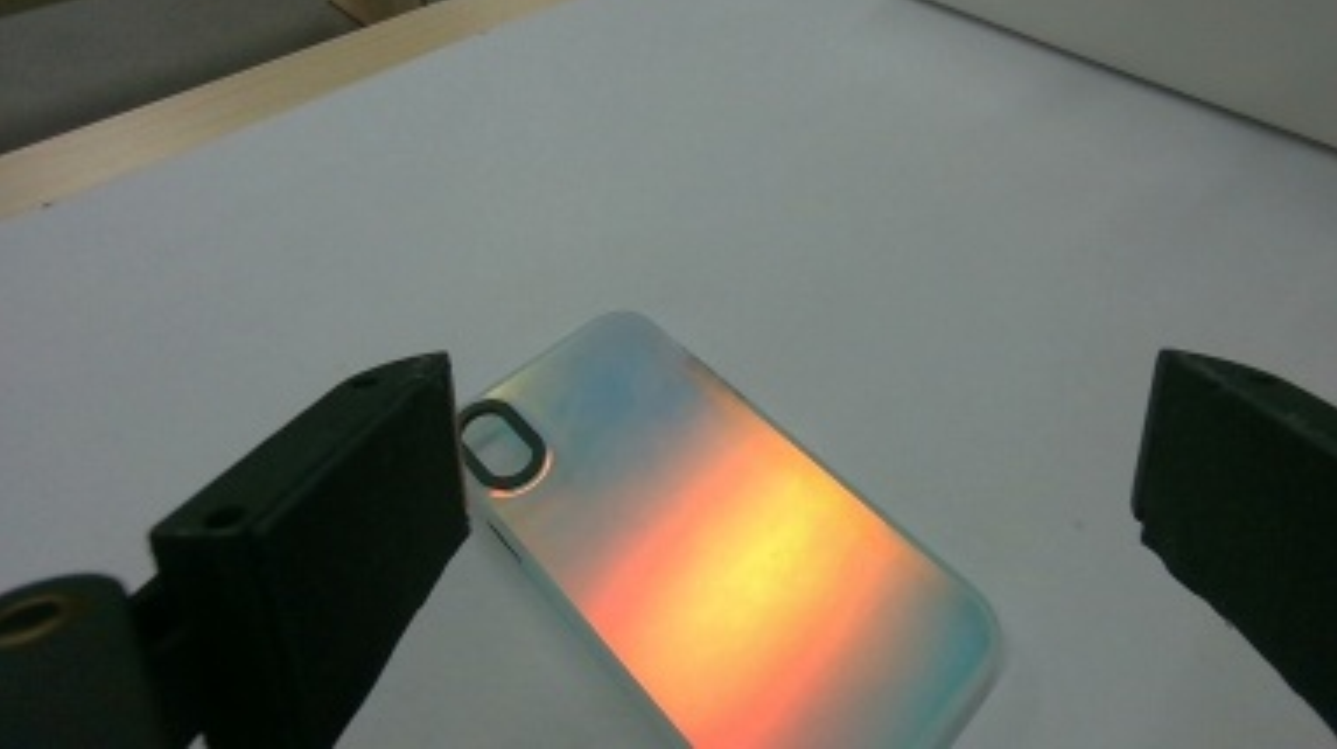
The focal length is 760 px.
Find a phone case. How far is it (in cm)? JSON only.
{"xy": [785, 624], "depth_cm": 18.4}
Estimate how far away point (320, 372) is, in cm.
23.4
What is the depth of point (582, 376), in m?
0.24
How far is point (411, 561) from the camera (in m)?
0.08
